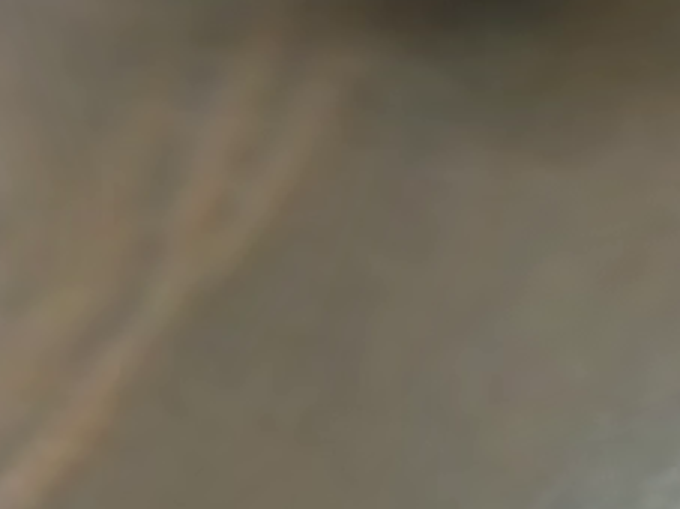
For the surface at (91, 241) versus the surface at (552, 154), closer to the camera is the surface at (552, 154).
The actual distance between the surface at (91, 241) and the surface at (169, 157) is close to four centimetres.
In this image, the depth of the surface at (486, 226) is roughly twenty-five centimetres.
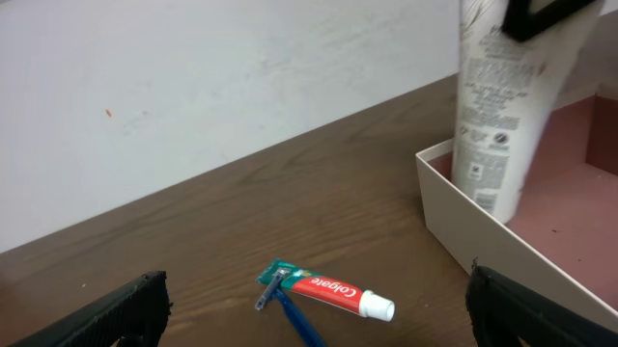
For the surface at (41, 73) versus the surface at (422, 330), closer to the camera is the surface at (422, 330).
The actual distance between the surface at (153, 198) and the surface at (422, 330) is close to fifty-three centimetres.
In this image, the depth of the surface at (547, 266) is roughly sixteen centimetres.
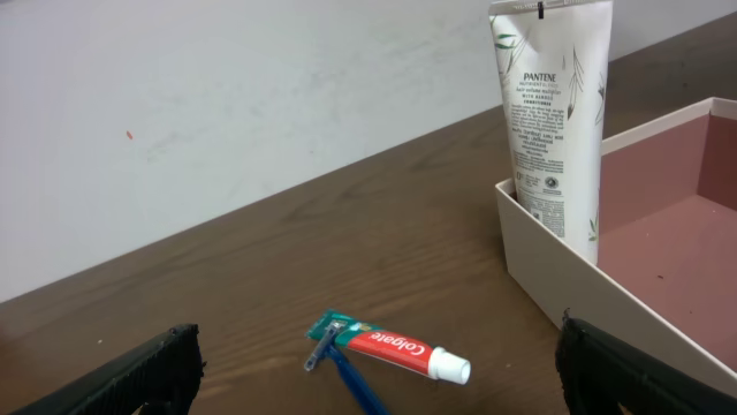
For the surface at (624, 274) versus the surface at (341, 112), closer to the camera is the surface at (624, 274).
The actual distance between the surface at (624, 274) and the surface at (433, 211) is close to twenty centimetres.
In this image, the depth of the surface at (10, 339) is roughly forty-nine centimetres.
